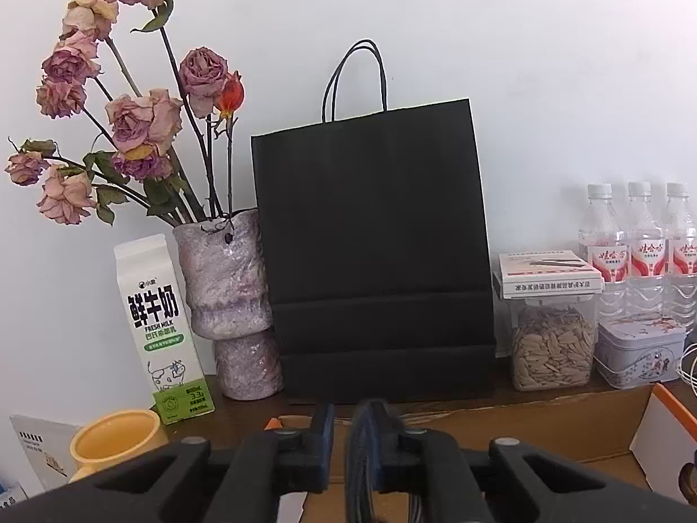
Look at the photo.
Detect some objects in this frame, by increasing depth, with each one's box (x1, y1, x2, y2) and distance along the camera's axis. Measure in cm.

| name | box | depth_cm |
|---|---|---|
| dried pink rose | [42, 31, 101, 85] | 30.1 |
| dried pink rose | [179, 47, 228, 118] | 35.4 |
| yellow cup | [70, 409, 169, 482] | 35.6 |
| dried pink rose | [106, 89, 182, 154] | 36.5 |
| dried pink rose | [36, 77, 87, 118] | 38.0 |
| dried pink rose | [37, 165, 97, 225] | 38.5 |
| dried pink rose | [111, 144, 173, 181] | 38.6 |
| clear plastic jar | [506, 295, 597, 391] | 42.4 |
| dried pink rose | [5, 151, 50, 186] | 43.0 |
| black paper bag | [252, 40, 494, 401] | 44.6 |
| clear plastic bottle | [626, 182, 666, 315] | 44.8 |
| clear plastic bottle | [579, 184, 629, 320] | 45.6 |
| milk carton | [114, 234, 214, 423] | 46.4 |
| grey vase | [174, 209, 282, 400] | 48.8 |

